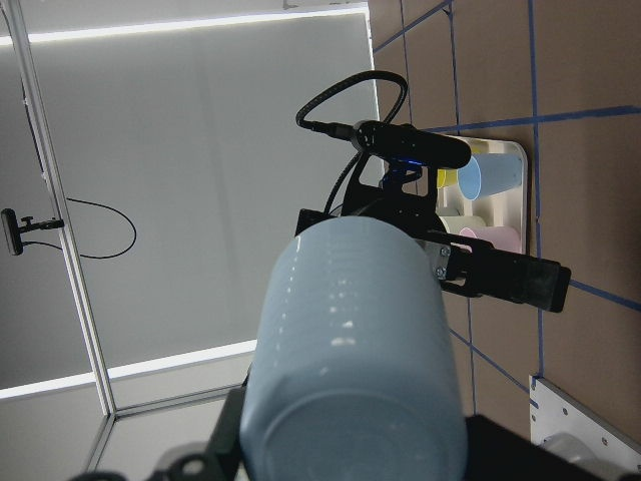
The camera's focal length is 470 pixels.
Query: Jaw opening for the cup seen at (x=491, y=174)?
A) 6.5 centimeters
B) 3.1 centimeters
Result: A) 6.5 centimeters
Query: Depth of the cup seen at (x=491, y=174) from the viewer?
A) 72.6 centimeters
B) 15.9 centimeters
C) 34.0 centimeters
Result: A) 72.6 centimeters
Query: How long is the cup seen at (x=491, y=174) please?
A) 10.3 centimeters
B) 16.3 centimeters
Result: A) 10.3 centimeters
